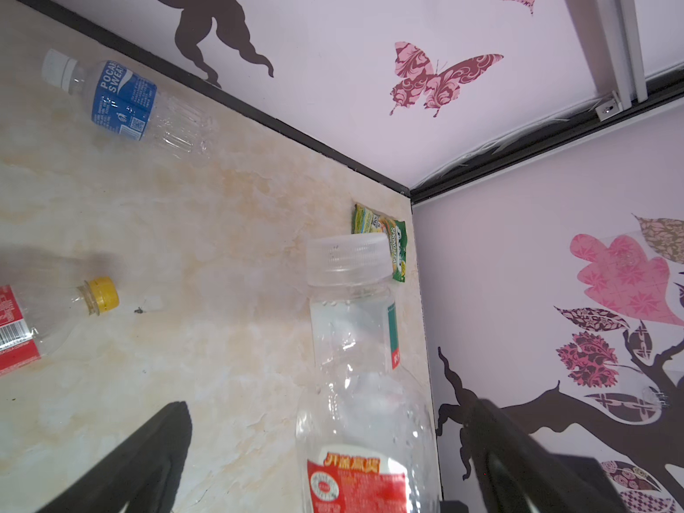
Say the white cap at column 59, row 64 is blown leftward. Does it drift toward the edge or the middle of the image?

The edge

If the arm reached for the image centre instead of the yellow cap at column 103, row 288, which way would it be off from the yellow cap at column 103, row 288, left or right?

Right

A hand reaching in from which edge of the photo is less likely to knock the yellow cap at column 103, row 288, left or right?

Right

